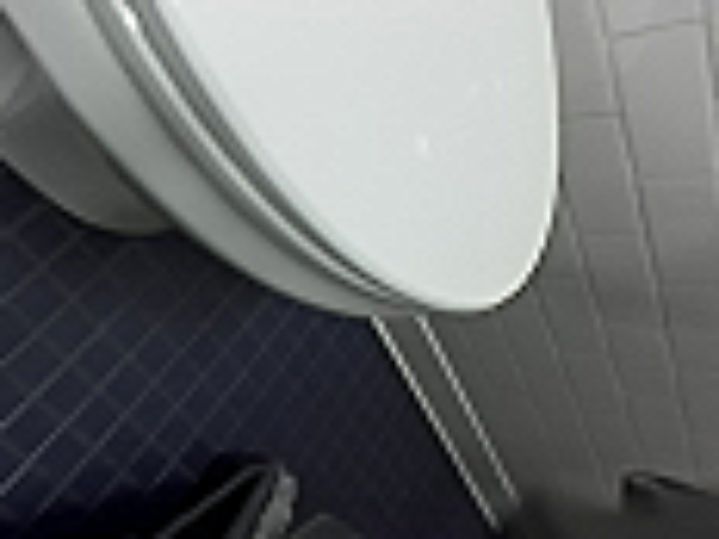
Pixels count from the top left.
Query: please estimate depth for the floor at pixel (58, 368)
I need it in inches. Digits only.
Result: 24.4
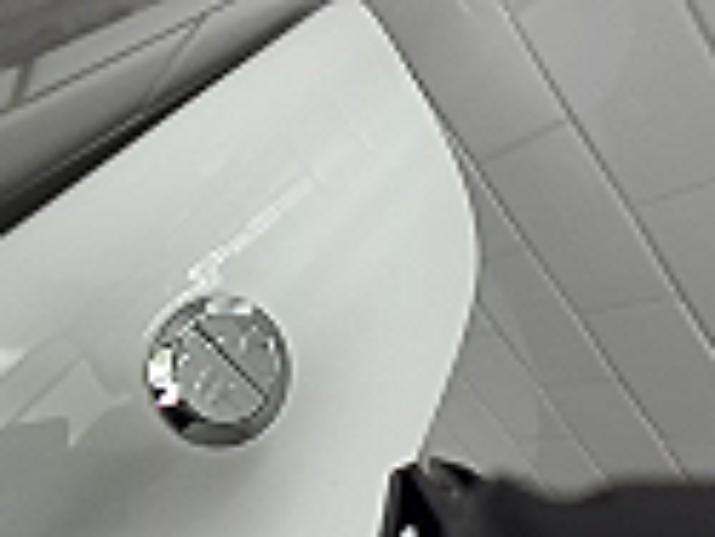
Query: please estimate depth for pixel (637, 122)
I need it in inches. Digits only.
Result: 12.8
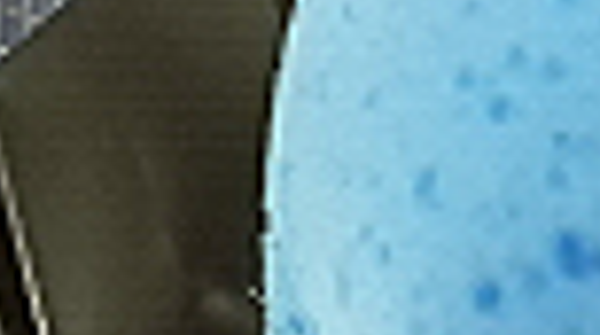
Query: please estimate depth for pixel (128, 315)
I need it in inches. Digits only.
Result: 18.1
